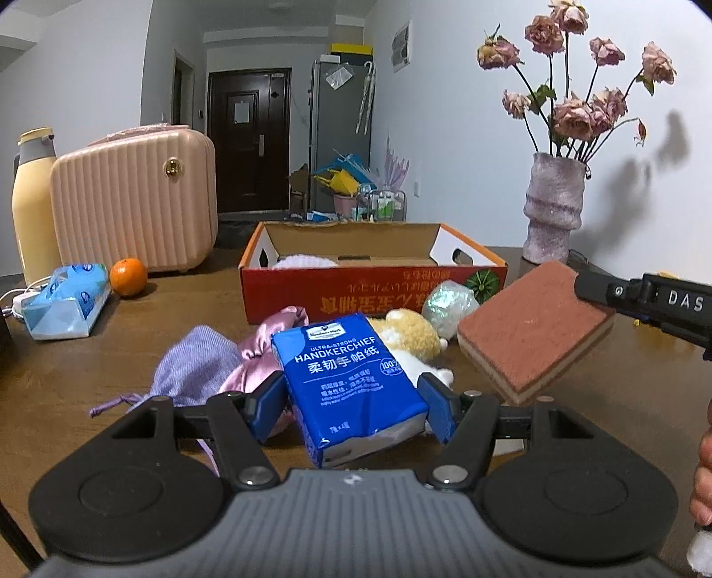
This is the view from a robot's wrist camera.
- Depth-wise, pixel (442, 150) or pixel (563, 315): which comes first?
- Pixel (563, 315), I think.
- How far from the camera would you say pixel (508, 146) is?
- 1023 mm or so.
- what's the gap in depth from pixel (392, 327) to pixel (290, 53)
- By about 3332 mm.
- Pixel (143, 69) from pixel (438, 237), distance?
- I get 2721 mm.
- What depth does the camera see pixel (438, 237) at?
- The depth is 587 mm.
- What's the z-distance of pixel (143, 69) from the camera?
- Its depth is about 1750 mm.
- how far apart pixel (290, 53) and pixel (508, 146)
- I get 4065 mm.
